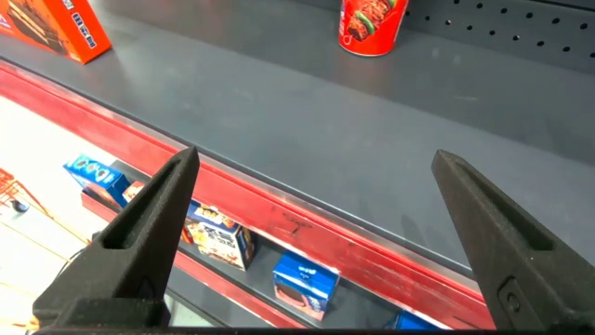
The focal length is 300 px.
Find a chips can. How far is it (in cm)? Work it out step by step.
Position in the image: (370, 17)
Edges: (339, 28), (398, 28)
Size in pixels = 398 - 339 = 59 px
Actual size: about 6.9 cm
Distance = focal length * actual size / size in pixels = 300 * 6.9 / 59 = 35.1 cm
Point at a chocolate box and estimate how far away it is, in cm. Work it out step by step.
Position in the image: (307, 282)
Edges: (273, 270), (330, 298)
Size in pixels = sqrt((330 - 273)^2 + (298 - 270)^2) = 64 px
Actual size: about 10.0 cm
Distance = focal length * actual size / size in pixels = 300 * 10.0 / 64 = 46.9 cm
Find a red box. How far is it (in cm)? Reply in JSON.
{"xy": [57, 24], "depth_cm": 32.1}
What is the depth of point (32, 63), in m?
0.36
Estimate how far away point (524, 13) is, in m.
0.35
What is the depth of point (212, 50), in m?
0.38
